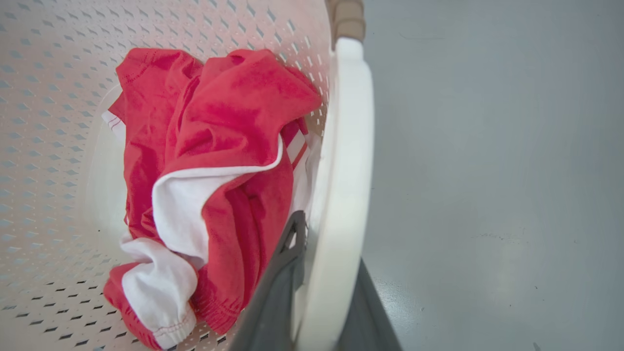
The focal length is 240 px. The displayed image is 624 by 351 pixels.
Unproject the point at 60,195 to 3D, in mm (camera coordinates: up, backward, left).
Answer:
(-1, -199, 214)

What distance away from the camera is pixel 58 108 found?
0.602 ft

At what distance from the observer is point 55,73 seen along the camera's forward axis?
17.4 cm

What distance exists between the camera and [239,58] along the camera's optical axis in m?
0.159

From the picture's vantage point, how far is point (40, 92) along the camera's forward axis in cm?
17.1

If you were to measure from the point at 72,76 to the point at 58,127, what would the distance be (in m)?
0.042

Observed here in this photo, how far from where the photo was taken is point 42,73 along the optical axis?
16.7 centimetres

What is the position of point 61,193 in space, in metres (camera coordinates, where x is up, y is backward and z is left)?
(0.000, -0.200, 0.214)

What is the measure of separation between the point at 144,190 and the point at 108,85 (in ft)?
0.337

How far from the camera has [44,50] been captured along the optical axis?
0.162 m

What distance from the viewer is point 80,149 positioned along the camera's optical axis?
20.4 cm

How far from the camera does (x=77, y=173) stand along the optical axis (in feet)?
0.680

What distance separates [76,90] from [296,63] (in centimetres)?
18.4
